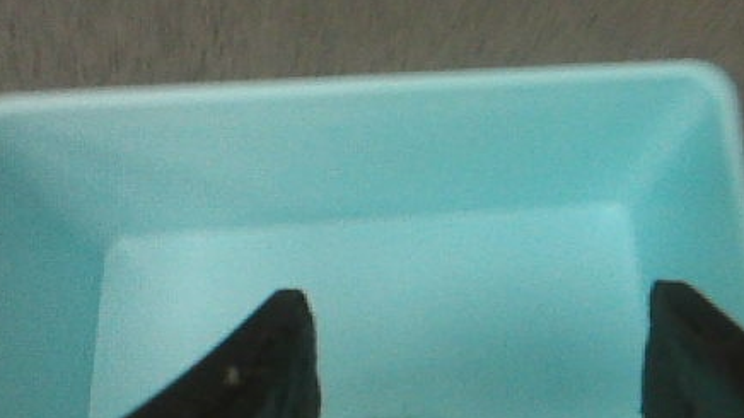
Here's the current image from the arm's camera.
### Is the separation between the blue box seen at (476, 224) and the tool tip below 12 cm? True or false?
false

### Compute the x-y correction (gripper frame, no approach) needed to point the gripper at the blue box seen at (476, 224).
right by 0.2 cm / down by 8.0 cm

